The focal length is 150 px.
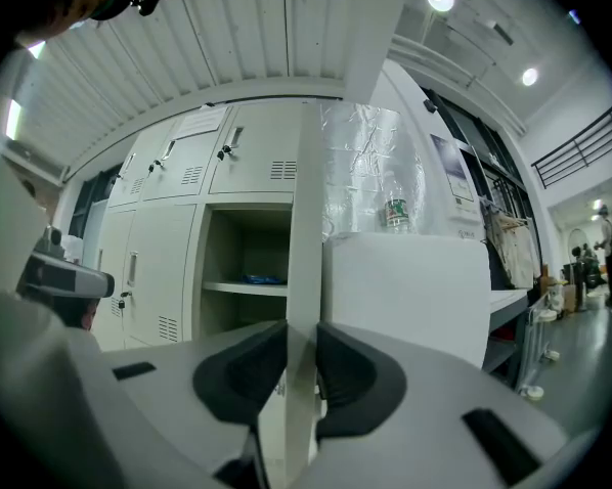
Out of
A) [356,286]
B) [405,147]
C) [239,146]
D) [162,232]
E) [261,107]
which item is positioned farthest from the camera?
[405,147]

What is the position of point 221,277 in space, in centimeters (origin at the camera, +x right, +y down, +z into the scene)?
(-28.8, 11.3, 48.3)

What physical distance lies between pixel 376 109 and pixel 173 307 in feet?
3.507

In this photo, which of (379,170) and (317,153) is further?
(379,170)

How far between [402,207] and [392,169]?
0.186 m

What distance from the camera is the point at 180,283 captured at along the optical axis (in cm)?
32.4

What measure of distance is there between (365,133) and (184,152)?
675mm

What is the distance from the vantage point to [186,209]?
14.44 inches

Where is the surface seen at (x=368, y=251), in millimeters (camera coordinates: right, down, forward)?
(122, 13, 289)

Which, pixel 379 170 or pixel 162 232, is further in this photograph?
pixel 379 170

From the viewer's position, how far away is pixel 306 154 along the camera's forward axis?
0.121m

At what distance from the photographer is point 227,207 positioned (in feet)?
1.252

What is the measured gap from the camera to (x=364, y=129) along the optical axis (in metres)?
0.520

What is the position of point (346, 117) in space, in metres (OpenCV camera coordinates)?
(0.167, -0.521, 0.522)

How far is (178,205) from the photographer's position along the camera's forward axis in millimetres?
369

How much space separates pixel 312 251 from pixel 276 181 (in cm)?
33.8

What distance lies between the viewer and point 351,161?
479 millimetres

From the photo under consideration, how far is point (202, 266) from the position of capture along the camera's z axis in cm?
35.6

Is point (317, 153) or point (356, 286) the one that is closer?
point (317, 153)

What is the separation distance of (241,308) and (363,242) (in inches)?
26.04

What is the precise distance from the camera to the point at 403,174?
1.555 feet

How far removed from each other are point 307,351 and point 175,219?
0.477 metres

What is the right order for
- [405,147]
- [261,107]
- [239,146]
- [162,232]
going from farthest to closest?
[405,147], [261,107], [239,146], [162,232]
